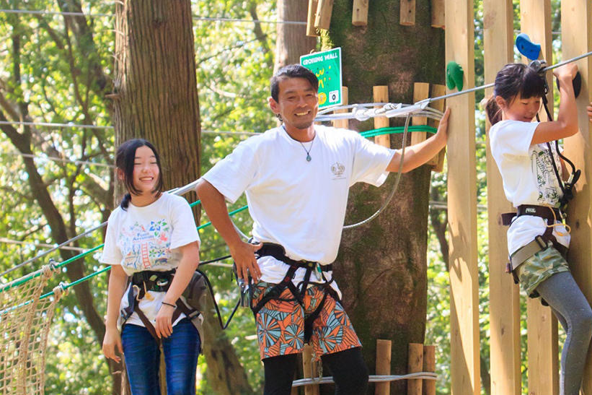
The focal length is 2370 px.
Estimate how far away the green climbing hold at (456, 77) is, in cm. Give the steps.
Edge pixels: (453, 61), (453, 89)
Actual size ~ 12.3 cm
Size in pixels = 89 - 61 = 28 px
Depth = focal length * actual size / size in pixels = 2370 * 12.3 / 28 = 1041.1 cm
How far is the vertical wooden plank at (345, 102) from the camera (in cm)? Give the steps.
Edge pixels: (342, 86), (343, 128)
Actual size ~ 19.8 cm
Size in pixels = sqrt((343 - 342)**2 + (128 - 86)**2) = 42 px
Depth = focal length * actual size / size in pixels = 2370 * 19.8 / 42 = 1117.3 cm
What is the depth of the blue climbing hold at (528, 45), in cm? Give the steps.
Edge pixels: (515, 38), (540, 58)
Actual size ~ 12.9 cm
Size in pixels = sqrt((540 - 515)**2 + (58 - 38)**2) = 32 px
Depth = focal length * actual size / size in pixels = 2370 * 12.9 / 32 = 955.4 cm
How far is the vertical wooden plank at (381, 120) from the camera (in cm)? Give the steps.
Edge pixels: (380, 85), (382, 146)
Actual size ~ 28.3 cm
Size in pixels = sqrt((382 - 380)**2 + (146 - 85)**2) = 61 px
Depth = focal length * actual size / size in pixels = 2370 * 28.3 / 61 = 1099.5 cm
